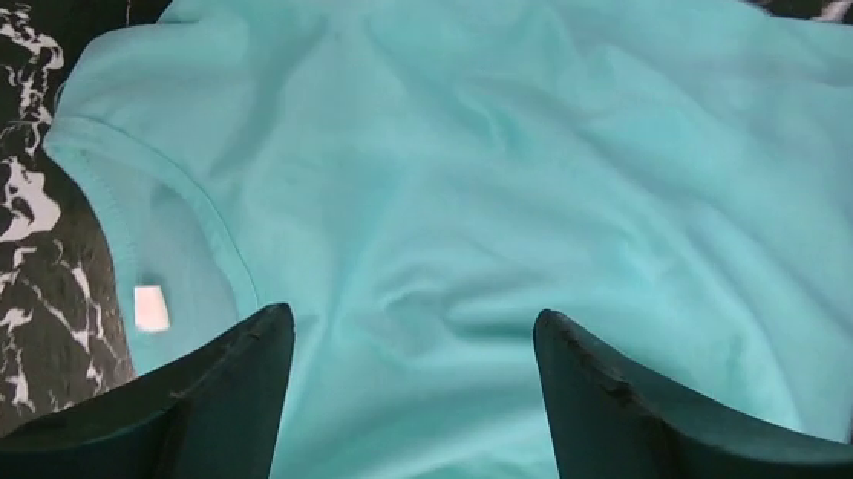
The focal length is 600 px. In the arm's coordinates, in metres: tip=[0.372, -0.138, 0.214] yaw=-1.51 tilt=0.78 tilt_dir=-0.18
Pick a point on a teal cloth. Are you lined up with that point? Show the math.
Teal cloth: pixel (414, 130)
Where the gripper would land if lowered vertically: (340, 243)
Gap right in the picture ≈ 0.043 m
Gap up in the picture ≈ 0.064 m
Picture right, in the arm's axes = (cos(yaw), sin(yaw)) = (cos(-1.51), sin(-1.51)) = (0.061, -0.998)
Picture up, in the arm's axes = (-sin(yaw), cos(yaw)) = (0.998, 0.061)
Move = gap right × picture right + gap up × picture up = 0.043 × (0.061, -0.998) + 0.064 × (0.998, 0.061) = (0.066, -0.039) m
Target = tip + move = (0.372, -0.138) + (0.066, -0.039) = (0.438, -0.177) m
Distance to move = √(0.066² + (-0.039)²) = 0.077 m
Lined up (within 0.02 m)? 0.077 ≥ 0.02, so no
